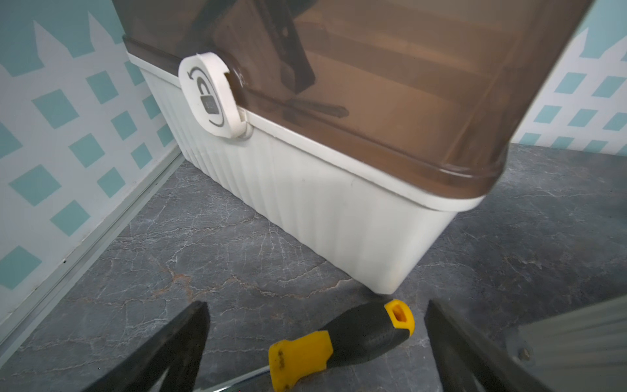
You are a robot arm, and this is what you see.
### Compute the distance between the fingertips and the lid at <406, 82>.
9.9 centimetres.

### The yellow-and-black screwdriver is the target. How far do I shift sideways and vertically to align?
Left 0.0 centimetres; down 9.4 centimetres.

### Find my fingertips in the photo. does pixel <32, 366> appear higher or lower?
Lower.

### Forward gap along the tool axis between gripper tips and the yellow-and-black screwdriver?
3.4 centimetres.

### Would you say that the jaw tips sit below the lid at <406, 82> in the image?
Yes.

